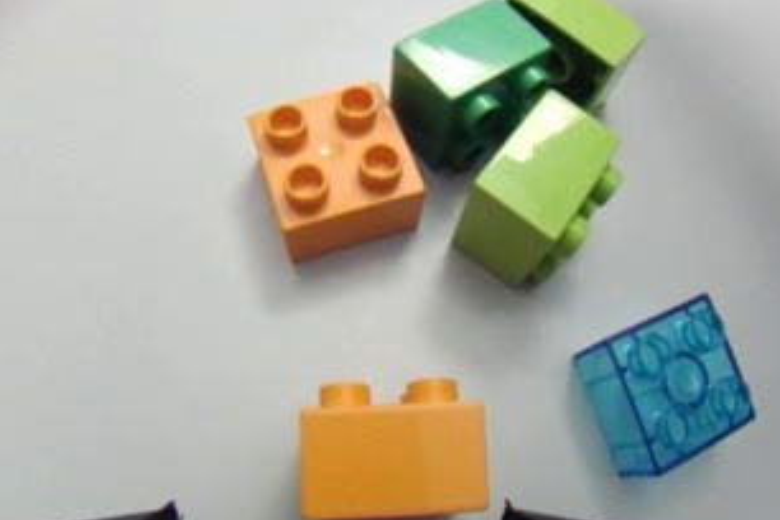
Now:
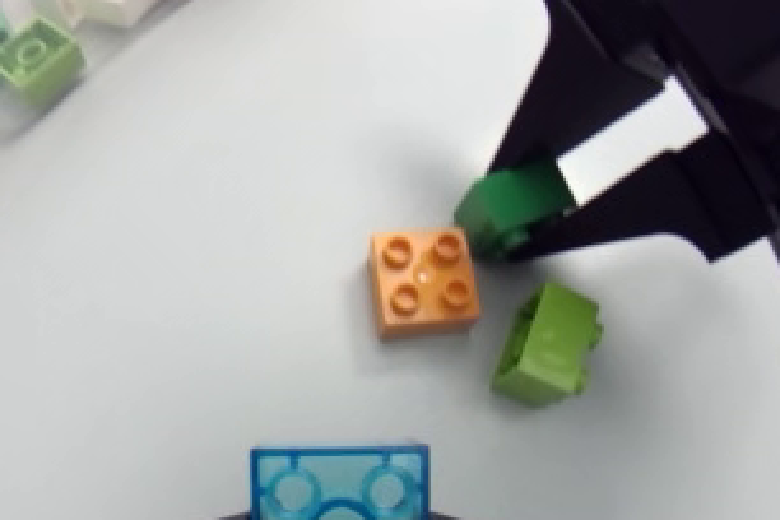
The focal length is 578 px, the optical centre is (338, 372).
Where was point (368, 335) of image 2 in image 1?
[278, 263]
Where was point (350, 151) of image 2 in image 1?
[199, 49]
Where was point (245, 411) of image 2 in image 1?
[141, 416]
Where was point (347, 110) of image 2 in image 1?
[187, 9]
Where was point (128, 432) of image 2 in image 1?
[9, 487]
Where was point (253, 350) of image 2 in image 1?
[130, 330]
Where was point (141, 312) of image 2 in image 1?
out of view
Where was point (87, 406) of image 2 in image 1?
out of view
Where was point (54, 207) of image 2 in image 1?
out of view
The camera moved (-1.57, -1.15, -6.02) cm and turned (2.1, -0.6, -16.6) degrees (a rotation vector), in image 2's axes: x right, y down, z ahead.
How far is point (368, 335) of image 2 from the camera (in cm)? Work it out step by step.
Match in image 1: (278, 263)
Lens distortion: small
With the camera's turn undone = (278, 263) rotated by (-2.1, 0.6, 16.6) degrees = (315, 273)
Shift in y = 273 - 335 = -62 px
Pixels from centre = 273 - 372 = -99 px
Depth = (focal length × move down - pixels from centre × move ahead) / shift = (578 × (-1.15) - (-99) × (-6.02)) / (-62) = (-664.7 - 595.98) / (-62) = -1260.68 / (-62) = 20.3 cm
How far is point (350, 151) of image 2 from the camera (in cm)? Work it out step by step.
Match in image 1: (199, 49)
Lens distortion: too large to triangulate
Estimated depth ≈ 21.1 cm
